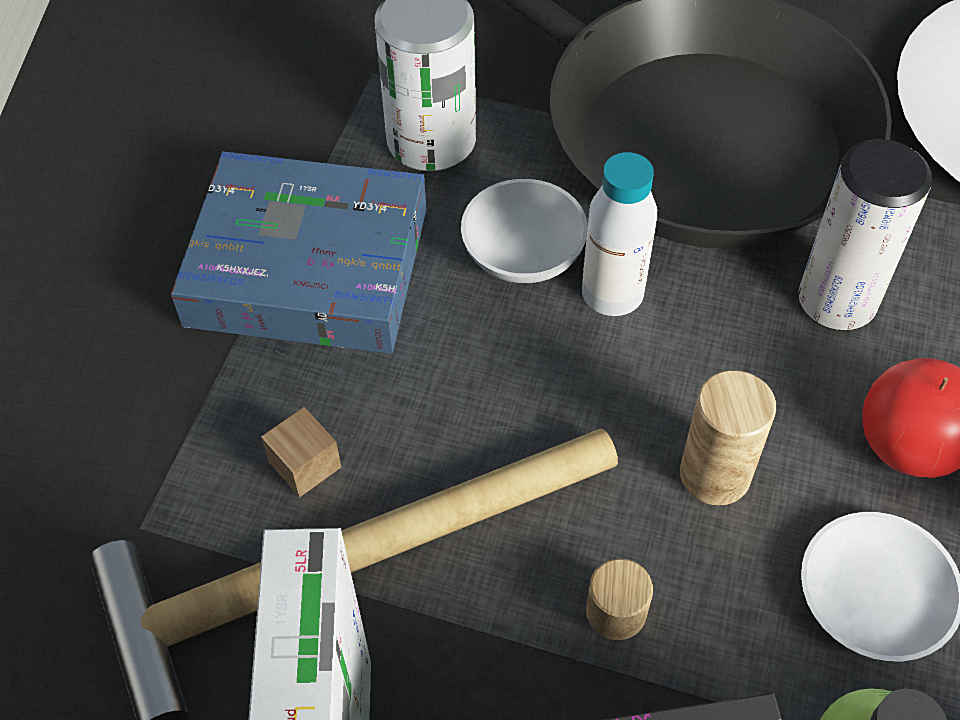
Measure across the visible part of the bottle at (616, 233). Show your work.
Actual span ≈ 4.1 cm
Edge pixels: (587, 229), (652, 239)
Span in pixels = √((652 − 587)² + (239 − 229)²) = 66 px
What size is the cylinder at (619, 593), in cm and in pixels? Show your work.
Actual span ≈ 4.6 cm
Edge pixels: (612, 638), (626, 559)
Span in pixels = √((626 − 612)² + (638 − 559)²) = 80 px
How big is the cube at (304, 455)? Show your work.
Actual span ≈ 4.3 cm
Edge pixels: (281, 423), (322, 479)
Span in pixels = √((322 − 281)² + (479 − 423)²) = 69 px
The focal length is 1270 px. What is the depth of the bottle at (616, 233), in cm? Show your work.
Depth = focal length × actual span / span in pixels = 1270 × 4.1 / 66 = 78.9 cm
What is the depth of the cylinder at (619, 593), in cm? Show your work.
Depth = focal length × actual span / span in pixels = 1270 × 4.6 / 80 = 73.0 cm
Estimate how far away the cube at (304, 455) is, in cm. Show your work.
Depth = focal length × actual span / span in pixels = 1270 × 4.3 / 69 = 79.1 cm
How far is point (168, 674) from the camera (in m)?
0.700
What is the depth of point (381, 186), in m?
0.870
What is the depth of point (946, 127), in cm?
93.3
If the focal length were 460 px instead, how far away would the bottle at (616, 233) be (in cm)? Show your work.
Depth = focal length × actual span / span in pixels = 460 × 4.1 / 66 = 28.6 cm
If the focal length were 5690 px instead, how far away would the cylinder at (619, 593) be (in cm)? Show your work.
Depth = focal length × actual span / span in pixels = 5690 × 4.6 / 80 = 327.2 cm
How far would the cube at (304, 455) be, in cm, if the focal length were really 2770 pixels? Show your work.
Depth = focal length × actual span / span in pixels = 2770 × 4.3 / 69 = 172.6 cm
